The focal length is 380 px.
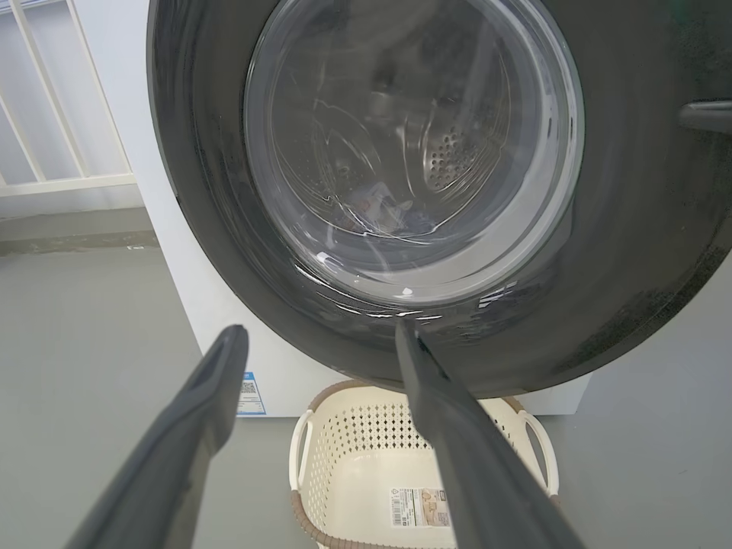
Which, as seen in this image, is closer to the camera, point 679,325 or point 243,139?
point 243,139

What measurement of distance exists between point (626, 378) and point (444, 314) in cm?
45.1

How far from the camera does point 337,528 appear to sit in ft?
1.545

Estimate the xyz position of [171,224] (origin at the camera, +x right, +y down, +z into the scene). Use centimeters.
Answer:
(-22.4, -5.7, 40.7)

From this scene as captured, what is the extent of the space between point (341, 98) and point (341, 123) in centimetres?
2.5

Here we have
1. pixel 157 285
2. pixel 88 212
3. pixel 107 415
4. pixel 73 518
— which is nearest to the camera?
pixel 73 518

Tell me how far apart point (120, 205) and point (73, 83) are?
40.7cm

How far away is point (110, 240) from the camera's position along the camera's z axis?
3.730 feet

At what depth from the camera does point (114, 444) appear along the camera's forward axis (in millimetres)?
575

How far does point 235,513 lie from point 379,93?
21.67 inches

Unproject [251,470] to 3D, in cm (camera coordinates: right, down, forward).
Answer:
(-17.0, 29.3, 54.2)

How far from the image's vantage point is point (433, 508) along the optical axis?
0.488 metres

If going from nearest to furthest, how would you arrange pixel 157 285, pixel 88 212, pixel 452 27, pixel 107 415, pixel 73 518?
pixel 452 27 < pixel 73 518 < pixel 107 415 < pixel 157 285 < pixel 88 212

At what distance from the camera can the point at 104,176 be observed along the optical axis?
44.32 inches

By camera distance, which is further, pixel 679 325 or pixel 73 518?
pixel 679 325

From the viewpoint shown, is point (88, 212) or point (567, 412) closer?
point (567, 412)

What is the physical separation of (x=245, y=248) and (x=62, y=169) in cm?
119.0

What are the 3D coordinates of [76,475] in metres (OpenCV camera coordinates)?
(-0.447, 0.313, 0.530)

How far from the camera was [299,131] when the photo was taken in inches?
14.97

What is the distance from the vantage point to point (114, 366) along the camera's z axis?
725mm

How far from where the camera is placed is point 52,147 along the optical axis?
3.574 feet

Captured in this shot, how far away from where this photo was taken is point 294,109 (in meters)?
0.367

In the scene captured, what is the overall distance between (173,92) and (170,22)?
5.4cm
